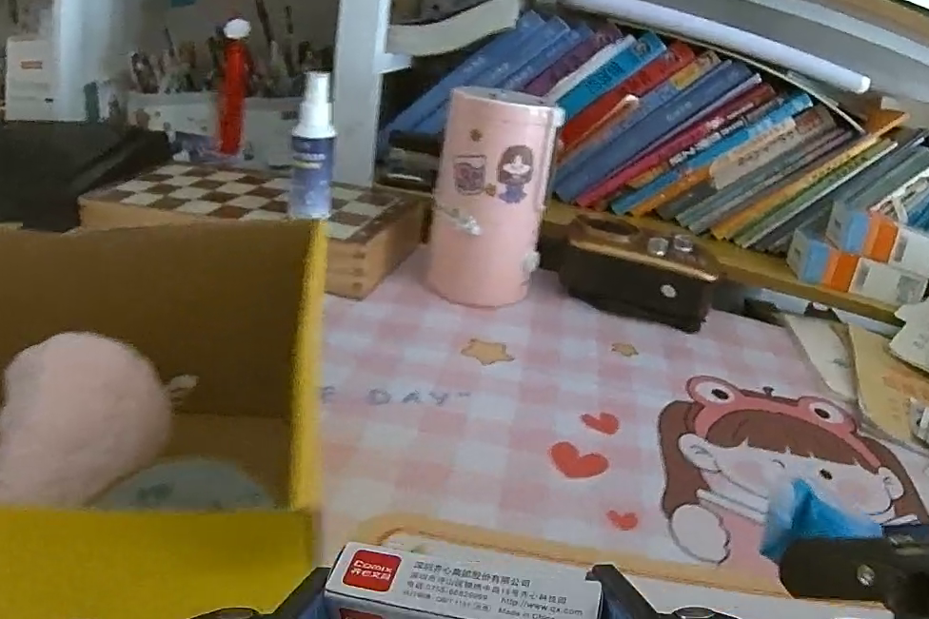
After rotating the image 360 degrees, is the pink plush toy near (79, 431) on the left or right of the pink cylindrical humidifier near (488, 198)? Left.
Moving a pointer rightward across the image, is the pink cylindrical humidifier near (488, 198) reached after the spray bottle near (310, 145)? Yes.
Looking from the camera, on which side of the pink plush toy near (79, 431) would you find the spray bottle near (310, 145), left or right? Right.
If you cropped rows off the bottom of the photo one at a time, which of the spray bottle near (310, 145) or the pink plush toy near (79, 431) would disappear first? The pink plush toy.
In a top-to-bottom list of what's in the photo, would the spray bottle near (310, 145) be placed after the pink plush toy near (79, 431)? No.
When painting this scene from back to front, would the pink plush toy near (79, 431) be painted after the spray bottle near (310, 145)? Yes.
